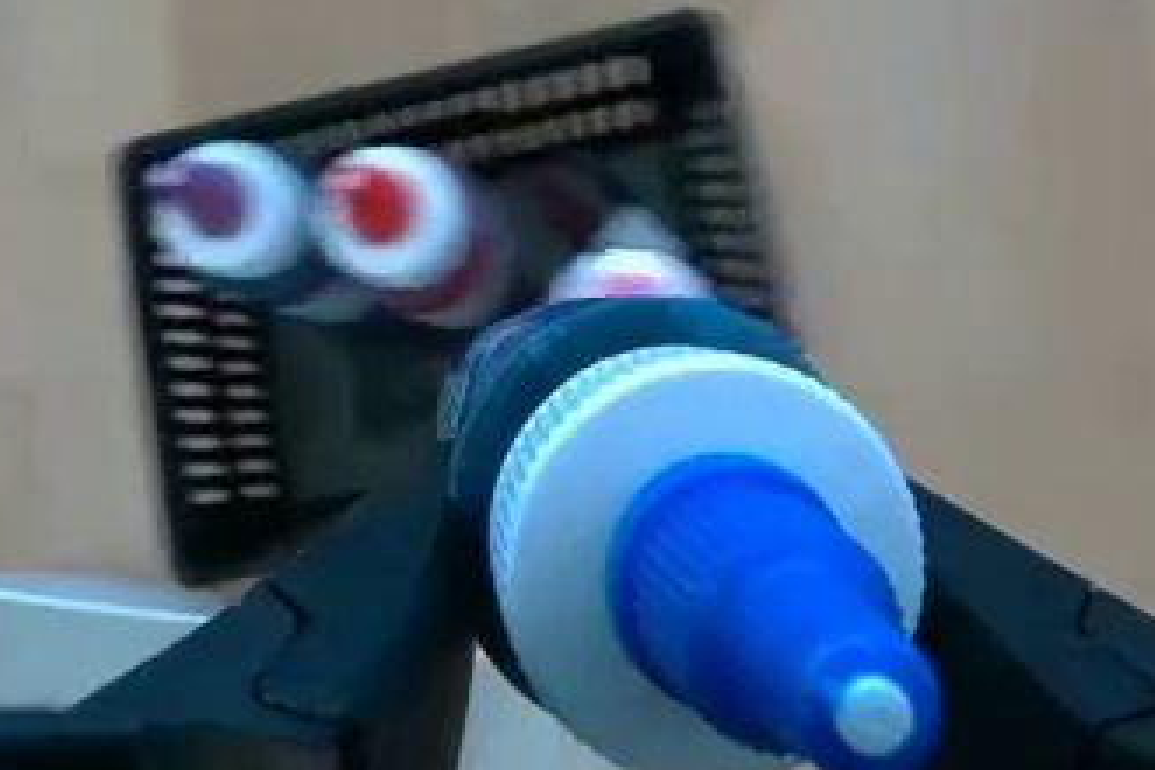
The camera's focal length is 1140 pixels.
Q: need width of the small bottle @ (229,194)
A) 42 millimetres
B) 70 millimetres
C) 26 millimetres
D) 114 millimetres
A: C
Q: what is distance between the small bottle @ (229,194) and the black basket @ (610,92)
A) 61 millimetres
B) 108 millimetres
A: B
Q: Which one is more distant from the lens: the black basket @ (610,92) or the small bottle @ (229,194)?
A) the black basket
B) the small bottle
A: A
